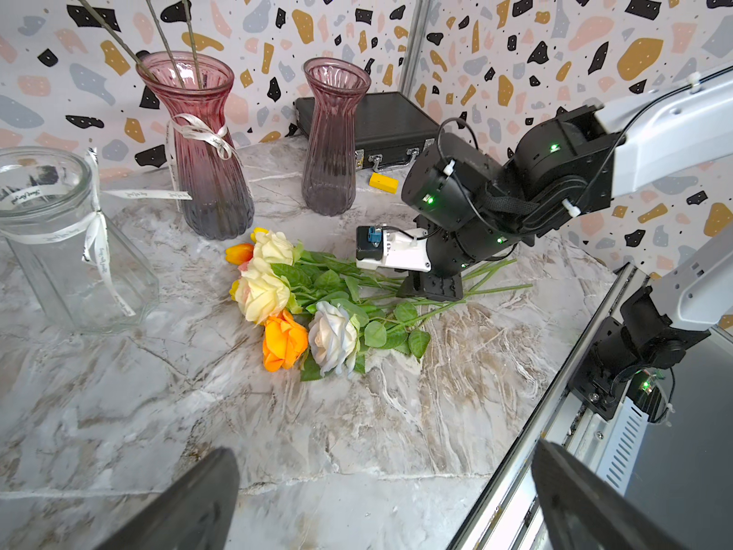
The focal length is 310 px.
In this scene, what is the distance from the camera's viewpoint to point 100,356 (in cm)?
37.6

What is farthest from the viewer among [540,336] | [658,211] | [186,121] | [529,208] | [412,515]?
[658,211]

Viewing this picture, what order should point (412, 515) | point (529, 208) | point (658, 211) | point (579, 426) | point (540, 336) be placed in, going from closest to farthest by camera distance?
point (529, 208), point (412, 515), point (579, 426), point (540, 336), point (658, 211)

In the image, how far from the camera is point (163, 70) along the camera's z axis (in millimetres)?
379

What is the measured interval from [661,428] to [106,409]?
74.5cm

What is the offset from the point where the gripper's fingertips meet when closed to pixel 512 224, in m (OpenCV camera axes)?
(0.131, -0.097, 0.189)

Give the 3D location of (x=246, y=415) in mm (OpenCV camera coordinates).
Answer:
(-138, 154, 363)

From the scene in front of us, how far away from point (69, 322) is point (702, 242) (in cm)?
102.4

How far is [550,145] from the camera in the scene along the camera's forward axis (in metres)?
0.253

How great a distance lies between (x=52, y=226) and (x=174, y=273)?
17.5 cm

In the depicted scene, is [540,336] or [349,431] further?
[540,336]

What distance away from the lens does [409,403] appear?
402 millimetres

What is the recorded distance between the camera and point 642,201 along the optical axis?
62.3cm

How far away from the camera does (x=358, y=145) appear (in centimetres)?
63.6

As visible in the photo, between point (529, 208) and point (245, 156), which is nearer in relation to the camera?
point (529, 208)

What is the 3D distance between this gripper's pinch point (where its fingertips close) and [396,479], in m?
0.305

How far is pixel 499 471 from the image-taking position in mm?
370

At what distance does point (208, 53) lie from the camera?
567 millimetres

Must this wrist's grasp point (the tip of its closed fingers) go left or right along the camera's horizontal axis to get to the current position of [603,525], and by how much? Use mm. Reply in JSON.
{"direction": "right", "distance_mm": 44}

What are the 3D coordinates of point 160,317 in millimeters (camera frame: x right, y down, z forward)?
(-266, 53, 418)

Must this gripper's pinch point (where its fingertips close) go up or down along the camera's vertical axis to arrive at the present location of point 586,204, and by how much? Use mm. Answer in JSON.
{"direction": "up", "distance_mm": 109}

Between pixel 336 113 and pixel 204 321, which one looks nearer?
pixel 204 321

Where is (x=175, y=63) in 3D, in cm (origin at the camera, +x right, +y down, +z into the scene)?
(-21.6, -22.5, 37.5)

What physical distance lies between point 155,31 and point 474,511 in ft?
2.498

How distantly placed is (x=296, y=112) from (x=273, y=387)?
1.841 feet

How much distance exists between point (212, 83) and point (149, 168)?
299 millimetres

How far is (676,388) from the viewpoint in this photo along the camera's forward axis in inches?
19.18
